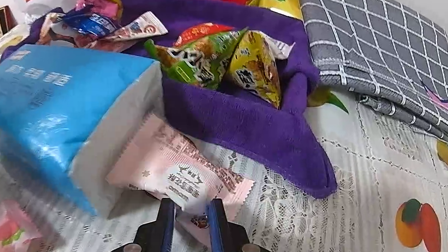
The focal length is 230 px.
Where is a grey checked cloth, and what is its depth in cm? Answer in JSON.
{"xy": [372, 46], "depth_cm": 21.2}
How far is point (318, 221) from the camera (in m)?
0.13
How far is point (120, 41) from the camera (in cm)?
22.6
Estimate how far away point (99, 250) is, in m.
0.12
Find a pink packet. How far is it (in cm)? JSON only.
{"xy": [160, 161], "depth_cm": 12.8}
